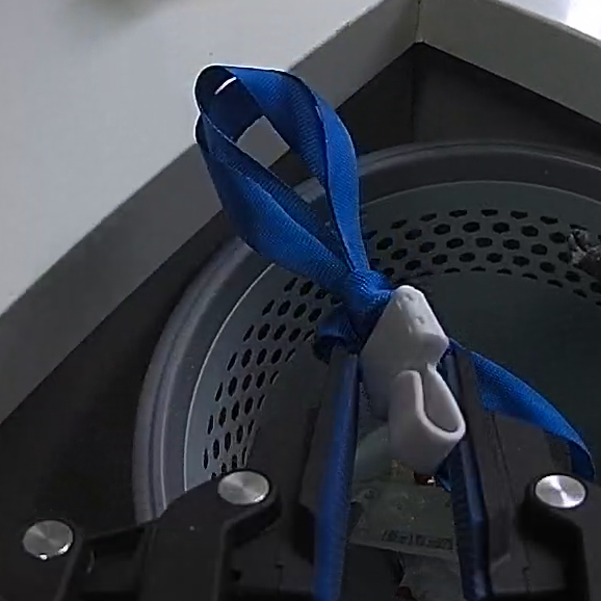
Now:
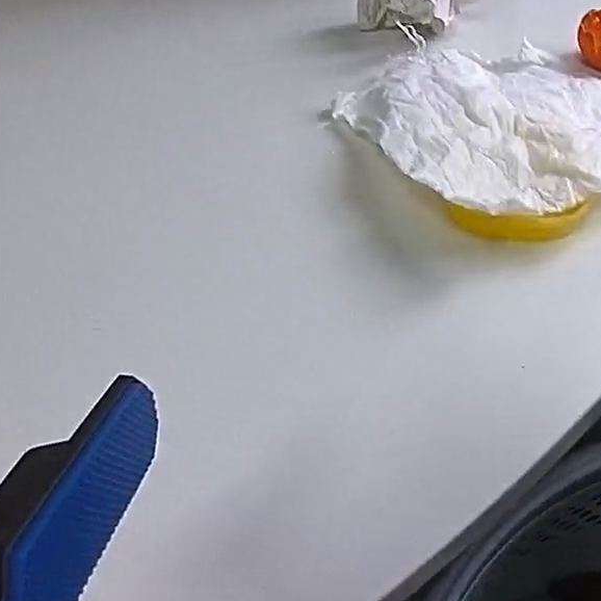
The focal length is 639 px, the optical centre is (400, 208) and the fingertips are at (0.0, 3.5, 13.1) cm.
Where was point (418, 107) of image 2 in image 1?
out of view
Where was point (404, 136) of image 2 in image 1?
out of view
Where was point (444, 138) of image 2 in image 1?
out of view
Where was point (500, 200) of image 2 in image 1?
out of view
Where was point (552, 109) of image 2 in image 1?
out of view
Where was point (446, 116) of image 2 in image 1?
out of view
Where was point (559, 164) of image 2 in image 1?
out of view
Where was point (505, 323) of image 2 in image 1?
[198, 25]
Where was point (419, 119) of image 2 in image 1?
out of view
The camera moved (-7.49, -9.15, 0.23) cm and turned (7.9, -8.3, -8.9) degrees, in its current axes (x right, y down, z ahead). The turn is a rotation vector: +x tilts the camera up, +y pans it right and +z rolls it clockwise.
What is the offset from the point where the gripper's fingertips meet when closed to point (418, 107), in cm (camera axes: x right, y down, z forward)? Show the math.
Match in image 1: out of view, so can't triangulate
Depth by eye ≈ 31.2 cm
Right of the camera = (x - centre x) × depth / focal length = (418 - 400) × 31.2 / 639 = 0.9 cm
Down from the camera = (y - centre y) × depth / focal length = (107 - 208) × 31.2 / 639 = -4.9 cm
Offset = (right, down, depth) - fingertips = (0.9, -4.9, 31.2) - (0.0, 3.5, 13.1) = (0.9, -8.4, 18.1) cm
If I closed now, would that point be between the fingertips? no
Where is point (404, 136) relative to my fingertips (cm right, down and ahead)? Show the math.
Match in image 1: out of view, so can't triangulate
Depth by eye ≈ 29.3 cm
Right of the camera = (x - centre x) × depth / focal length = (404 - 400) × 29.3 / 639 = 0.2 cm
Down from the camera = (y - centre y) × depth / focal length = (136 - 208) × 29.3 / 639 = -3.3 cm
Offset = (right, down, depth) - fingertips = (0.2, -3.3, 29.3) - (0.0, 3.5, 13.1) = (0.2, -6.8, 16.2) cm
If I closed now, would that point be between the fingertips? no
